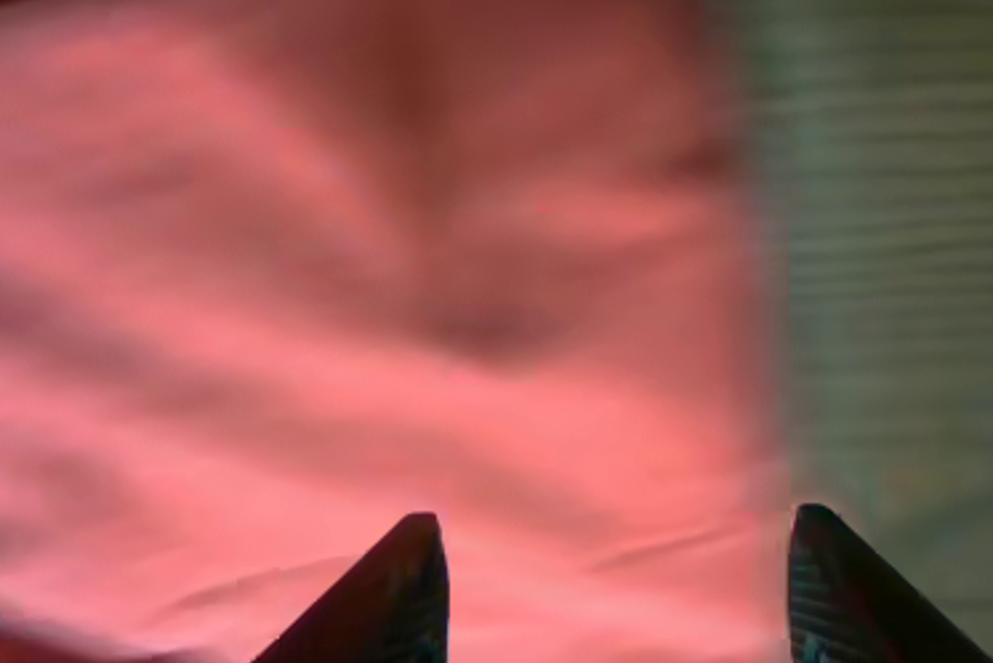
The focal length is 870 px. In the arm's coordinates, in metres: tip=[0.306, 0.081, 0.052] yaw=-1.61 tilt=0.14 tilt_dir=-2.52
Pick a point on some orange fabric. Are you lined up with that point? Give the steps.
Orange fabric: at (262, 217)
Going straight down, the gripper lands at: (581, 267)
Offset right in the picture ≈ -0.053 m
Offset up in the picture ≈ 0.012 m
Picture right, in the arm's axes = (cos(yaw), sin(yaw)) = (cos(-1.61), sin(-1.61)) = (-0.039, -0.999)
Picture up, in the arm's axes = (-sin(yaw), cos(yaw)) = (0.999, -0.039)
Move = offset right * picture right + offset up * picture up = -0.053 * (-0.039, -0.999) + 0.012 * (0.999, -0.039) = (0.014, 0.052) m
New position = tip + move = (0.306, 0.081) + (0.014, 0.052) = (0.320, 0.133) m
Length of the move = sqrt(0.014^2 + 0.052^2) = 0.054 m
Lined up (within 0.02 m)? 0.054 >= 0.02, so no
